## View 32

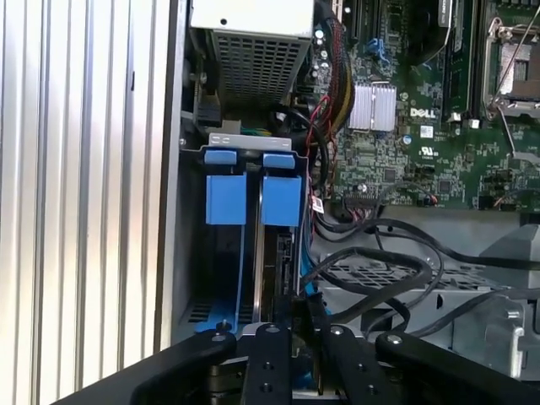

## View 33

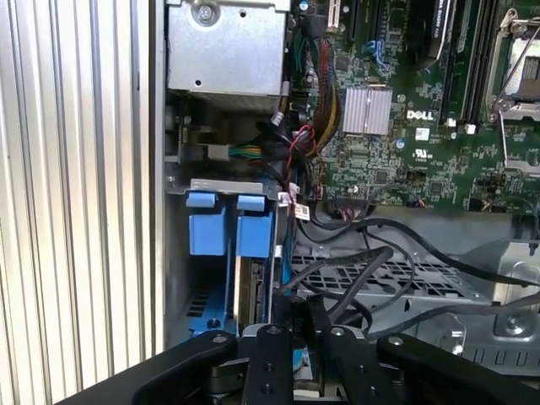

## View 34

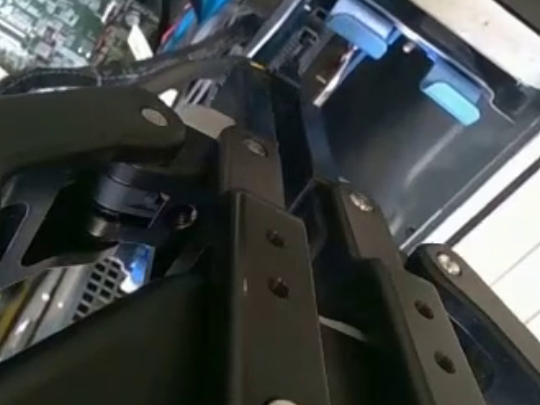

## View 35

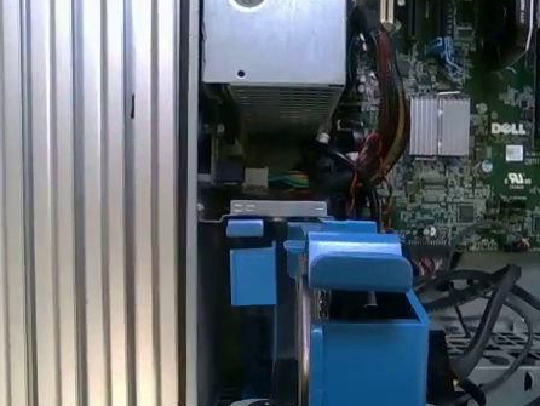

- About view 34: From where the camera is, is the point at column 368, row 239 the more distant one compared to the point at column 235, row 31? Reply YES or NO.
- NO
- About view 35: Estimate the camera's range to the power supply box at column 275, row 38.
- about 21.1 cm
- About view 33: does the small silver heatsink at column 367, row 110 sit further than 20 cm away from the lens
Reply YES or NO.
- YES
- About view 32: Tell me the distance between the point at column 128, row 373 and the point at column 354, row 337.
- about 6.6 cm
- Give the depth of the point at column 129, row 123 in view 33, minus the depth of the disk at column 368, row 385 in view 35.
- 24.4 cm
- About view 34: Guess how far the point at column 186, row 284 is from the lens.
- about 8.8 cm
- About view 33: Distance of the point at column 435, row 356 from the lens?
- about 8.6 cm
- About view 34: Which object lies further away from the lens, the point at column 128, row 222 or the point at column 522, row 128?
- the point at column 522, row 128
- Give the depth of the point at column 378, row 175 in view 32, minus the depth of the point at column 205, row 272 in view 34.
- 23.4 cm
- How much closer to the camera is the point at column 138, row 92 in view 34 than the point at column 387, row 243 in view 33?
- 25.8 cm
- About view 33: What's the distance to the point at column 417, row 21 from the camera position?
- about 27.9 cm
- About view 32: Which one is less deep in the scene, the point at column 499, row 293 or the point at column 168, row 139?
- the point at column 168, row 139
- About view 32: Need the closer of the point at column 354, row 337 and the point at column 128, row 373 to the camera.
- the point at column 128, row 373
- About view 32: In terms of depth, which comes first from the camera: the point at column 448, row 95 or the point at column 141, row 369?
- the point at column 141, row 369
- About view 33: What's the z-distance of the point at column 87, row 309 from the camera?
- about 36.7 cm
